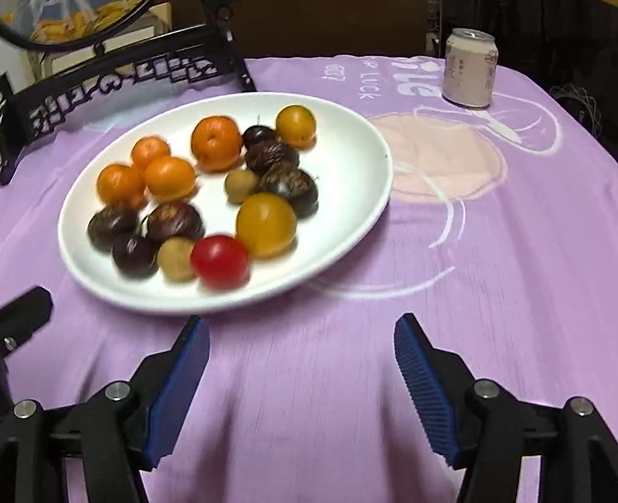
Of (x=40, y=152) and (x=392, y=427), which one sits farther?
(x=40, y=152)

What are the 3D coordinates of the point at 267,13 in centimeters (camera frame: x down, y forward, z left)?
(-73.7, 90.6, 12.8)

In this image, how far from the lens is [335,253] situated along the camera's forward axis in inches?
6.97

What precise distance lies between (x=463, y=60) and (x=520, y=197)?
0.192 metres

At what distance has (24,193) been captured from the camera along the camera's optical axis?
0.310 meters

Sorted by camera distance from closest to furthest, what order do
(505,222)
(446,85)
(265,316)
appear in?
(265,316)
(505,222)
(446,85)

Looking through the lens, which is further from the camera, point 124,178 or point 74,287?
point 124,178

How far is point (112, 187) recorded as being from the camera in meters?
0.231

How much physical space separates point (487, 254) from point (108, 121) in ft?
1.621

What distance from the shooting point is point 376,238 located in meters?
0.230

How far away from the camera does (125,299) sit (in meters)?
0.163

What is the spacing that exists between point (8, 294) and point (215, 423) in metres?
0.213

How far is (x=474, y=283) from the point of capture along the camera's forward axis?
197 millimetres

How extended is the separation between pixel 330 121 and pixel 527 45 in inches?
38.08

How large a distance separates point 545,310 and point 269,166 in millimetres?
209

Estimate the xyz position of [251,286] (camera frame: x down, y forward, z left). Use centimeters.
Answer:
(2.0, 19.8, 3.3)

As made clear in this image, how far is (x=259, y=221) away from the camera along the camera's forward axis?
19.7cm

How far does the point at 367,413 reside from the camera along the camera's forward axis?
0.505ft

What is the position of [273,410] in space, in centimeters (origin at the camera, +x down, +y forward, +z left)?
(7.8, 15.8, 1.7)

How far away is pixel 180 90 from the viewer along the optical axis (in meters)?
0.451

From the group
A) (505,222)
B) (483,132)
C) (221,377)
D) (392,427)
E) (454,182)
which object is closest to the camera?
(392,427)

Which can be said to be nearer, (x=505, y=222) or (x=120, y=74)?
(x=505, y=222)

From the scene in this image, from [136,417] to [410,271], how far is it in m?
0.175
